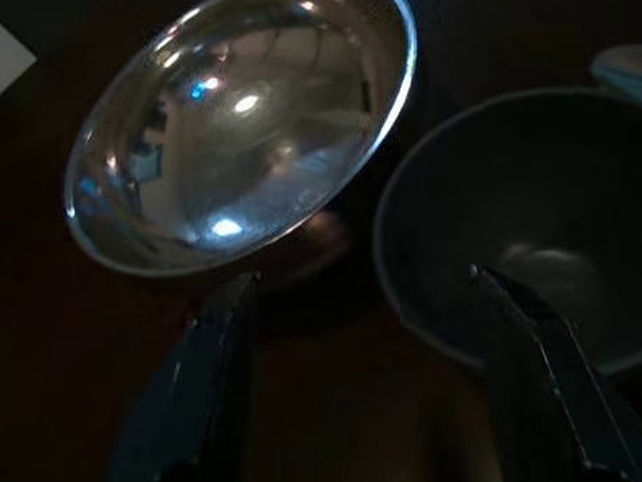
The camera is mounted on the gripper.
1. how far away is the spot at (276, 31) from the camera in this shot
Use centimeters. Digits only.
27.5
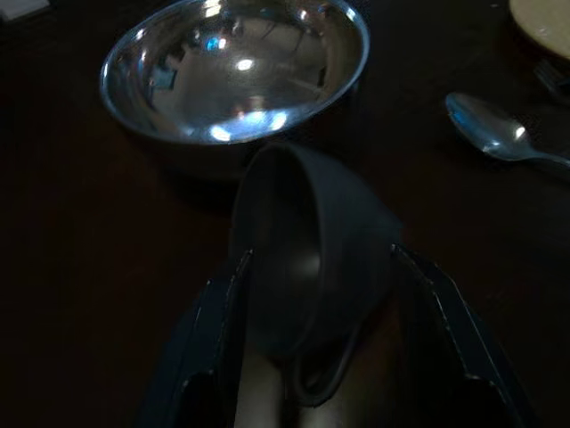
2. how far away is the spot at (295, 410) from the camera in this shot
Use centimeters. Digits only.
15.4
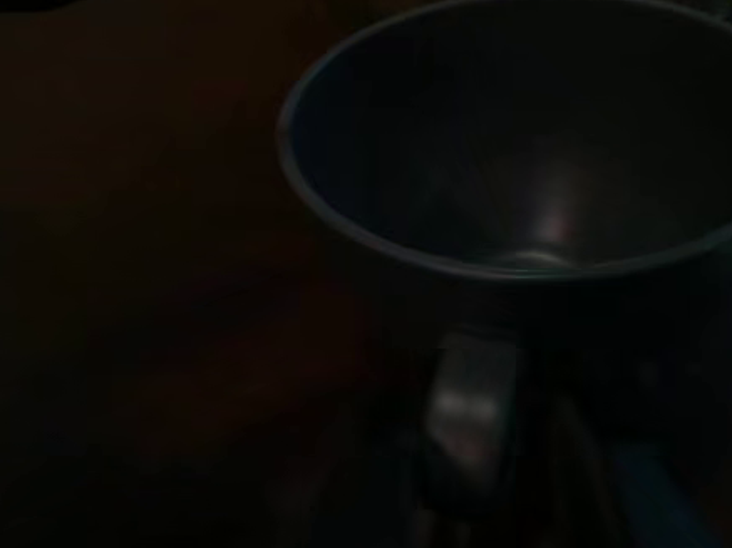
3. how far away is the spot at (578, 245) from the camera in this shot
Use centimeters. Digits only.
16.7
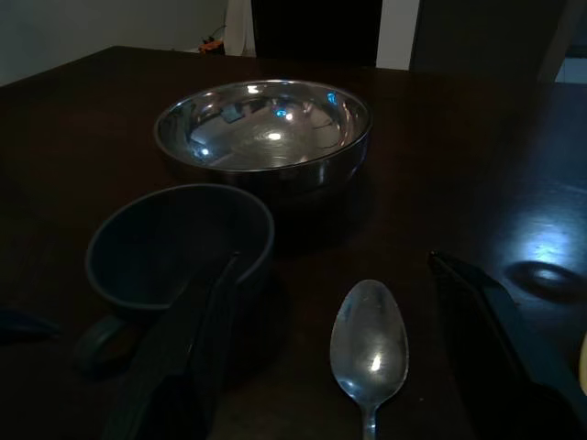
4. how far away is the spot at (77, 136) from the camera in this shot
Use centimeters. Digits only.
41.8
